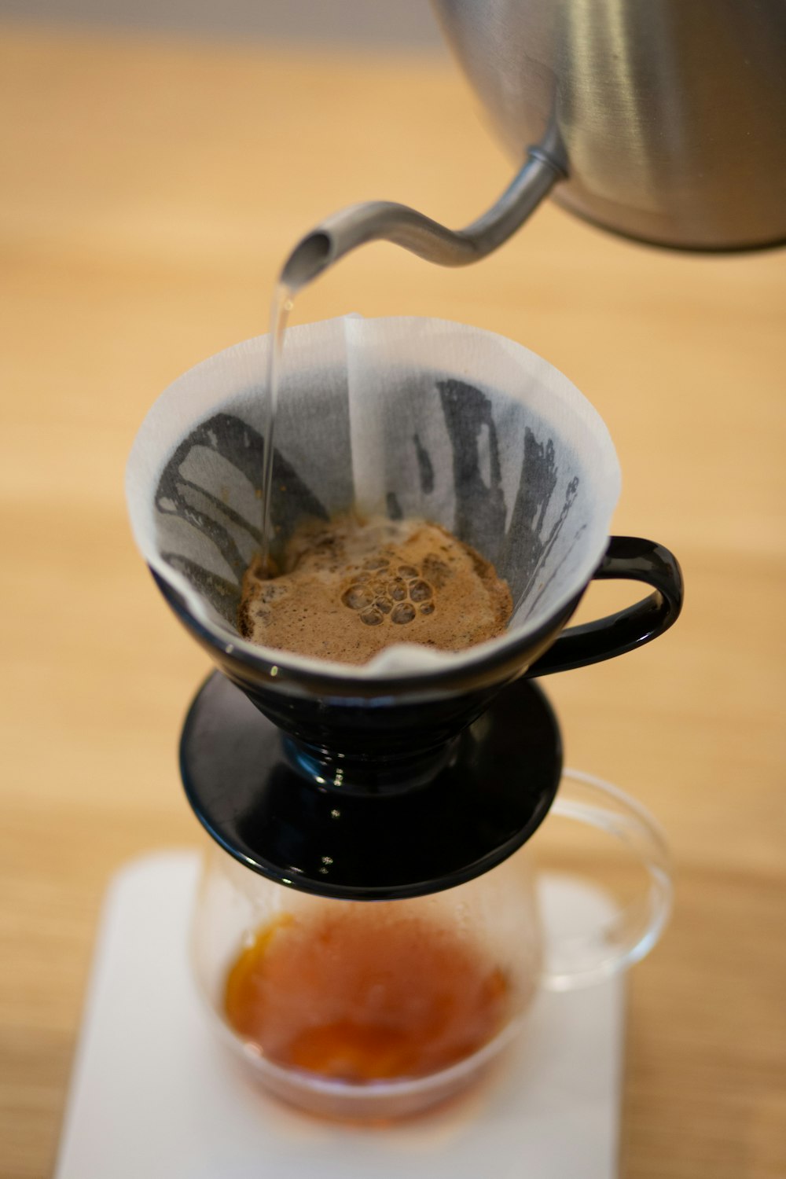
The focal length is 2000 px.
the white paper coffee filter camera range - 20 inches
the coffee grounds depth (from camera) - 20 inches
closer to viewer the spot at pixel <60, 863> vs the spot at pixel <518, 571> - the spot at pixel <518, 571>
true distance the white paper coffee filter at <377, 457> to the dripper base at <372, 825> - 4 inches
